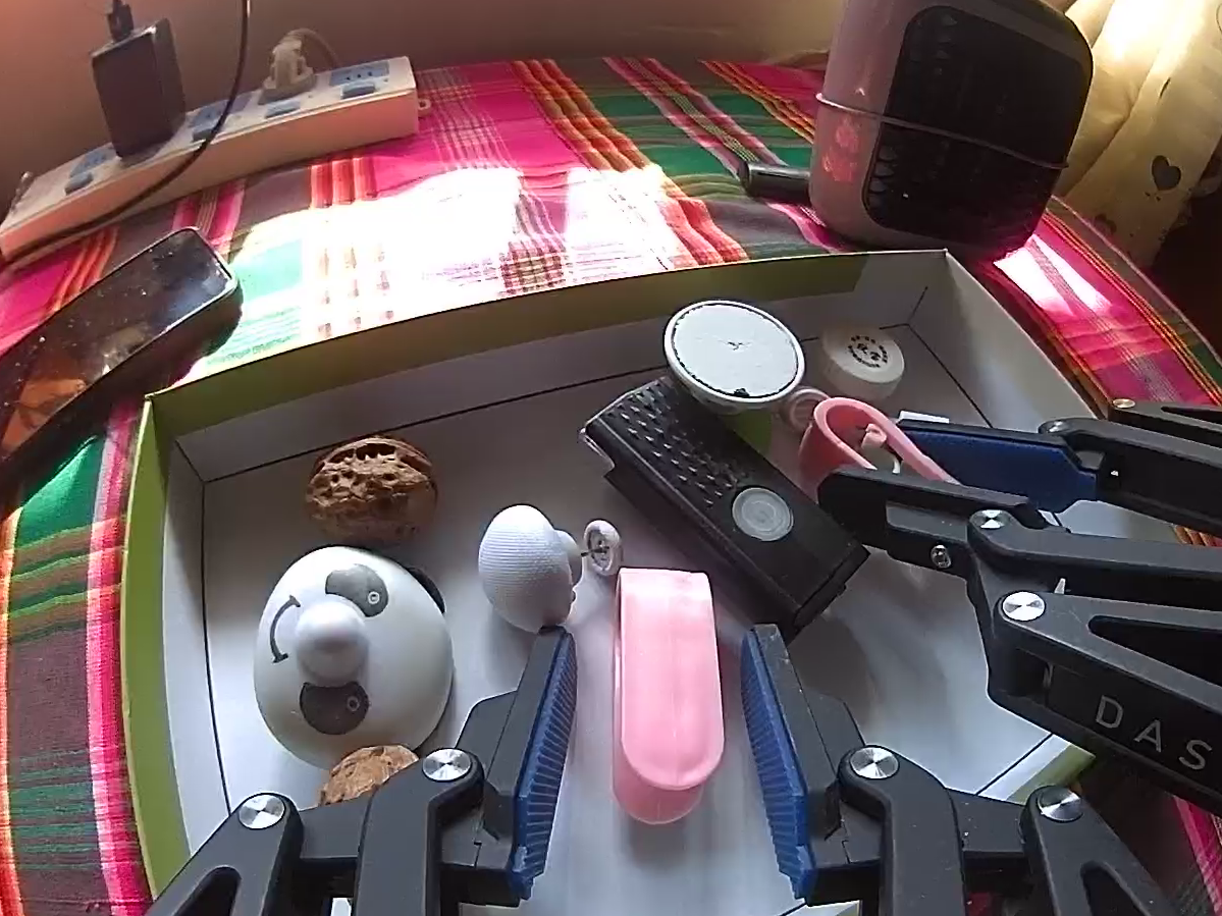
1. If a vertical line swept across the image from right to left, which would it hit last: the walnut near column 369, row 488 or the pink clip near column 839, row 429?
The walnut
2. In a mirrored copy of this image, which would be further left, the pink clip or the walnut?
The pink clip
